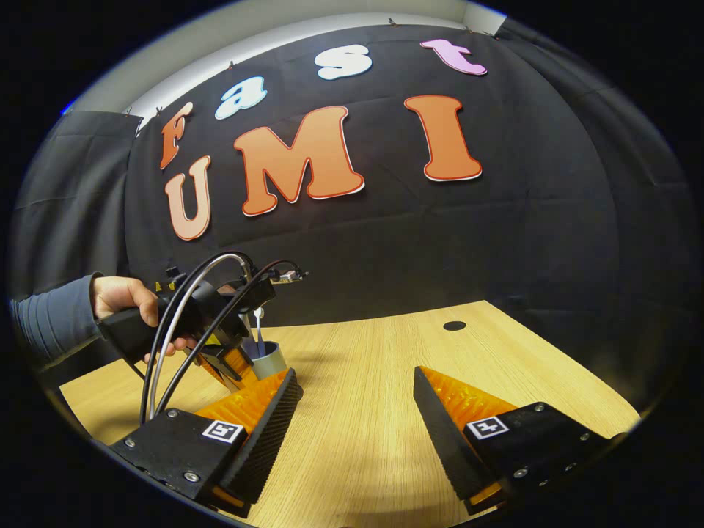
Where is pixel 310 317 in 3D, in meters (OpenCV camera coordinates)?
(-0.128, 0.185, 0.698)

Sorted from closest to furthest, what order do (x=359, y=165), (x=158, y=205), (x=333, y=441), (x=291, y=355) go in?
(x=333, y=441)
(x=291, y=355)
(x=359, y=165)
(x=158, y=205)

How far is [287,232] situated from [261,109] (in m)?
0.518

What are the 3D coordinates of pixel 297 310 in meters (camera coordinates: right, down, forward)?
(-0.170, 0.163, 0.701)

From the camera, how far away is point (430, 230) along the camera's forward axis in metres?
0.591

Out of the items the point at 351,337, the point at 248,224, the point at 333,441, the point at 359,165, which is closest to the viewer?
the point at 333,441

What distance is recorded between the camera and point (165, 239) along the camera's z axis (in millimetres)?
765

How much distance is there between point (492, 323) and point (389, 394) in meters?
0.309

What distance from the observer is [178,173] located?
0.694 metres

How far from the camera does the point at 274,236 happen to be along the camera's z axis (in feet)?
2.191

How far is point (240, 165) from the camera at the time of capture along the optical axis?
2.095ft

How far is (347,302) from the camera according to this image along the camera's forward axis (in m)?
0.670

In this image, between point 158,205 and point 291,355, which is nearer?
point 291,355

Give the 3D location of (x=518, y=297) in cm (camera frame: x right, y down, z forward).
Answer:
(50.5, 11.0, 57.6)

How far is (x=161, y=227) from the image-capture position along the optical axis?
2.495ft

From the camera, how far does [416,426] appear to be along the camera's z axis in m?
0.199

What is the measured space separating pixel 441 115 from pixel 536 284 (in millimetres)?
637

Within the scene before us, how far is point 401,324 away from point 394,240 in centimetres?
24.6

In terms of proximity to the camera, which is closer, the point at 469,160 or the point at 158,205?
the point at 469,160

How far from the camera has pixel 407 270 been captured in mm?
624

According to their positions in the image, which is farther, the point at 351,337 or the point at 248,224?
the point at 248,224

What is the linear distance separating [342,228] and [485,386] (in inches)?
20.88

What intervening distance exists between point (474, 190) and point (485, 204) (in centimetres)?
5.5
